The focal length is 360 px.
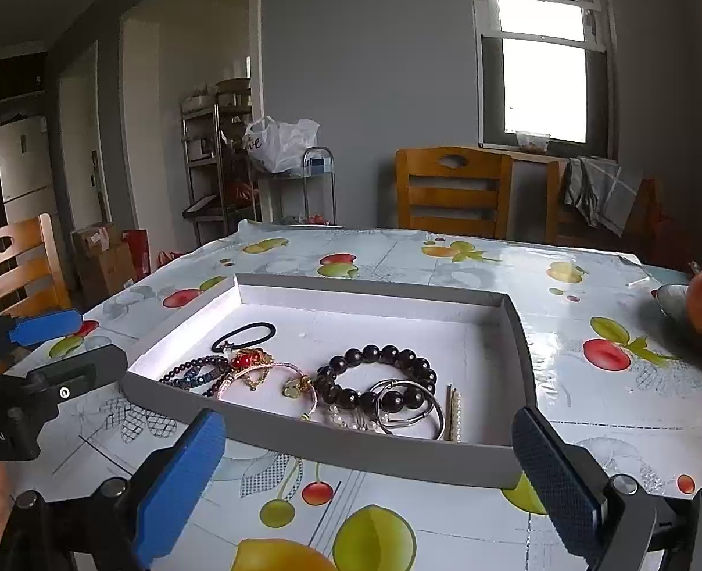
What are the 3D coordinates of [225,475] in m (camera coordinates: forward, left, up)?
(0.187, 0.079, -0.114)

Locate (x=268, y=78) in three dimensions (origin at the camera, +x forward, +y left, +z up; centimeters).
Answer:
(139.0, 37.3, 93.3)

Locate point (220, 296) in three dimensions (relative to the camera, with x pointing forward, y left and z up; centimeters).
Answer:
(37.0, 14.1, -1.0)

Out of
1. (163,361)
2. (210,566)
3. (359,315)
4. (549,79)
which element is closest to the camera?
(210,566)

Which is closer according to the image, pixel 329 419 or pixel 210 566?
pixel 210 566

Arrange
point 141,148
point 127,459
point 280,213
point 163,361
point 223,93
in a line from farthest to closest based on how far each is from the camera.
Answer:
point 223,93, point 141,148, point 280,213, point 163,361, point 127,459

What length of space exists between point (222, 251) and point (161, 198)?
82.13 inches

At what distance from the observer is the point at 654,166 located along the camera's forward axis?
0.906 m

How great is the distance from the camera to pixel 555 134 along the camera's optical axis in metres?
1.147

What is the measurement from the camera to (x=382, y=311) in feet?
1.167

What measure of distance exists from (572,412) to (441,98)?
1.276 metres

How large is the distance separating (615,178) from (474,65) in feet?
2.120

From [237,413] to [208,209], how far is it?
2579 millimetres

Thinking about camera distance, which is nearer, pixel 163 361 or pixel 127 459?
pixel 127 459

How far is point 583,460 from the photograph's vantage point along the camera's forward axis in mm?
69

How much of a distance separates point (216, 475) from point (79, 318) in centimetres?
15.2

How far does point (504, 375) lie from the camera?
0.841 feet

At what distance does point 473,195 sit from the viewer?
1.203m

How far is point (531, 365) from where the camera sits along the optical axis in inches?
8.46

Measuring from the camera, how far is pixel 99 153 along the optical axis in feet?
6.694

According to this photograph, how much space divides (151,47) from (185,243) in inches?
61.15

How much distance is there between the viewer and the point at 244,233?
0.712m
